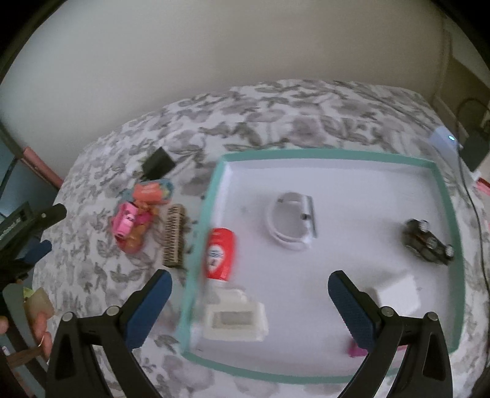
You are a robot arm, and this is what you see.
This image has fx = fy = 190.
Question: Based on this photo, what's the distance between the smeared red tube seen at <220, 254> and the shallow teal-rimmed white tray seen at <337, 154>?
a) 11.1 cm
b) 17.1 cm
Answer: b

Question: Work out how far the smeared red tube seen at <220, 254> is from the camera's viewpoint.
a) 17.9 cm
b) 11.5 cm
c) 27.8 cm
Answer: a

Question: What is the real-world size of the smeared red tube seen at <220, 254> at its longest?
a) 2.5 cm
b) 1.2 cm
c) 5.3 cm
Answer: c

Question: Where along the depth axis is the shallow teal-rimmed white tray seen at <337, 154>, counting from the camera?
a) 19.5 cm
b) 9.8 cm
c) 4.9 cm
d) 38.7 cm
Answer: a

